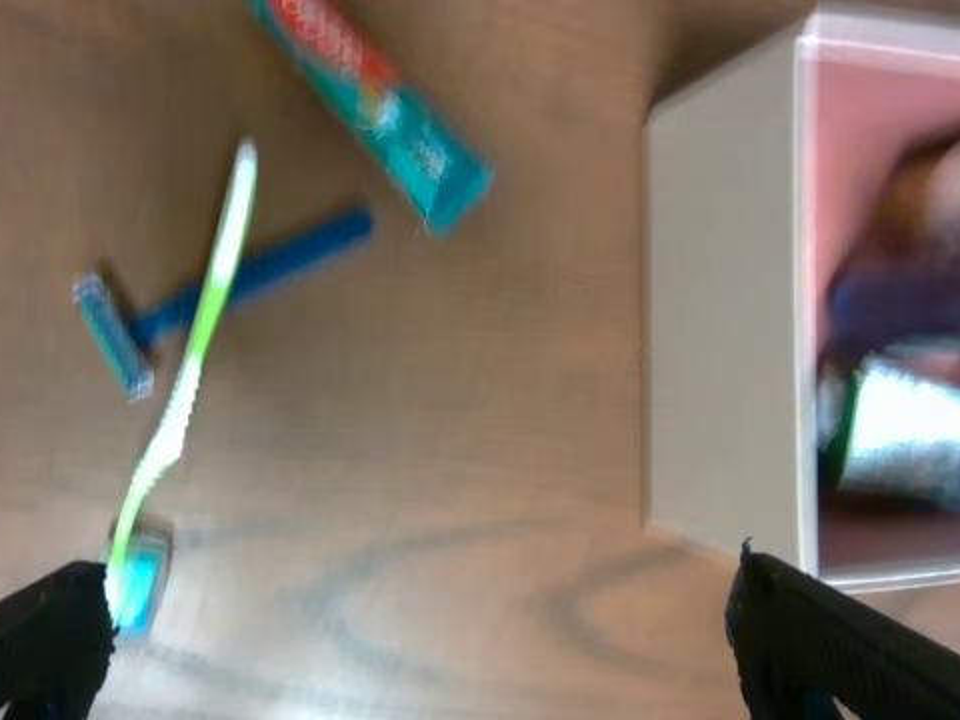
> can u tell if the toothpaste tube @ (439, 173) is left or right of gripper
right
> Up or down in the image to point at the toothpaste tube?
up
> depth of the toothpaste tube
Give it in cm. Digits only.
26.6
